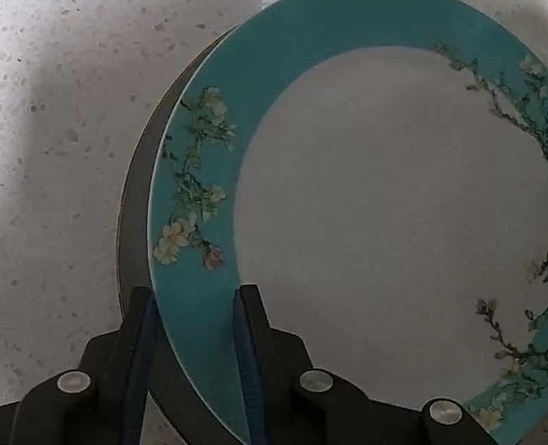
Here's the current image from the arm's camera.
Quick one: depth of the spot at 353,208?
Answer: ~154 millimetres
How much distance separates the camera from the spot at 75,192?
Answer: ~138 millimetres
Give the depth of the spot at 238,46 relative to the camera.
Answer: ~129 millimetres
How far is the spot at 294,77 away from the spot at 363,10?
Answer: ~40 millimetres
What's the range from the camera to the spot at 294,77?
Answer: ~145 millimetres
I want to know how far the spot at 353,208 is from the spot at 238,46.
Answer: ~69 millimetres
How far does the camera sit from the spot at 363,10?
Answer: ~146 millimetres
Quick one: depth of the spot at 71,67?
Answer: ~144 millimetres
